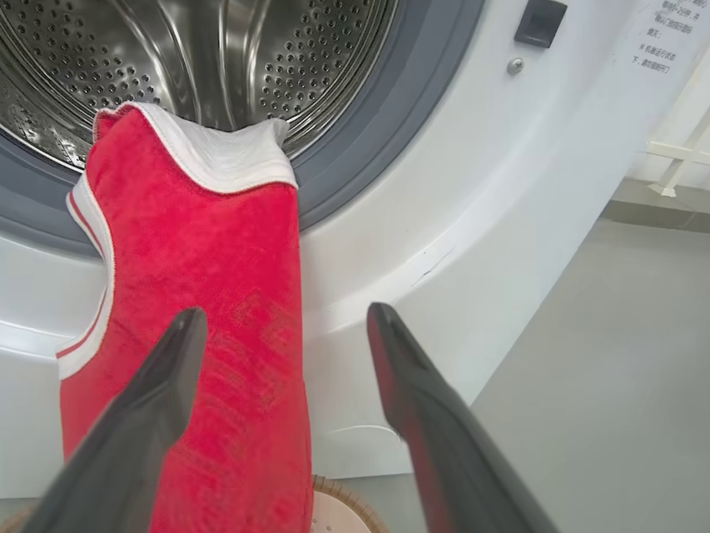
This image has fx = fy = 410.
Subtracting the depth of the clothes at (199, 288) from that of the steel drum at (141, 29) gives 9.4 in.
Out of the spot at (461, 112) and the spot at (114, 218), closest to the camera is the spot at (114, 218).
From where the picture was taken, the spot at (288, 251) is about 8.9 in away.
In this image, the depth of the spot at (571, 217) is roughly 11.2 in.
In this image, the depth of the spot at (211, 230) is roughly 8.6 in.
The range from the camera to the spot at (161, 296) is 8.1 in.
